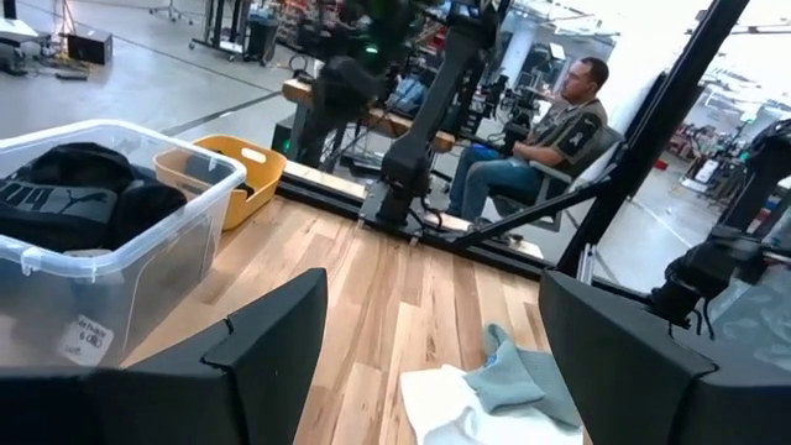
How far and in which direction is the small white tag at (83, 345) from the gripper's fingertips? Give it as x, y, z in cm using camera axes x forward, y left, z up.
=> (22.4, 27.5, -8.2)
